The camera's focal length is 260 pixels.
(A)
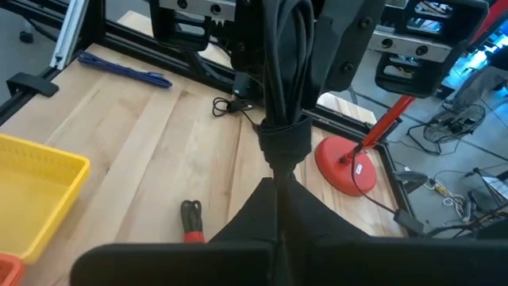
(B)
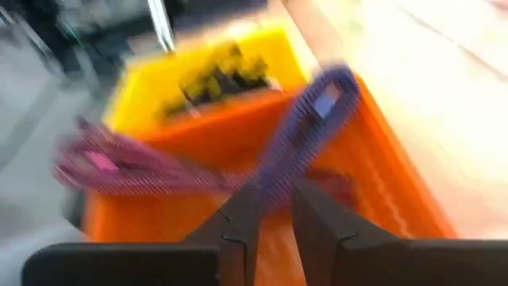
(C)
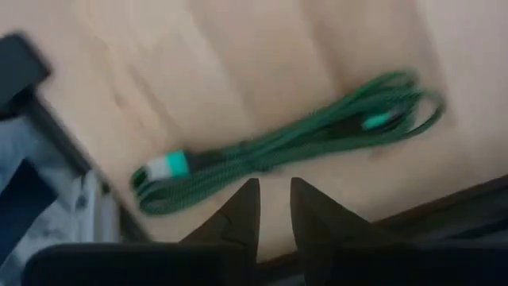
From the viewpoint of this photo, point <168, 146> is 6.2 in away.
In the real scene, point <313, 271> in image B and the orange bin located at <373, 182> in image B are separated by 3.1 in, point to point.
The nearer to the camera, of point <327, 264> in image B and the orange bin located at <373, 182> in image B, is point <327, 264> in image B.
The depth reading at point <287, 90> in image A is 3.9 in.
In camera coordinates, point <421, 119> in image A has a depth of 128.8 in.
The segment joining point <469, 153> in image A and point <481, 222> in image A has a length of 55.4 in.
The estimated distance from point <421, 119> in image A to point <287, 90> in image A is 151.7 in.
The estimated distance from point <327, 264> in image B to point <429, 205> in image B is 2.4 in.
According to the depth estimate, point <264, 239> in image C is 6.8 in from the camera.
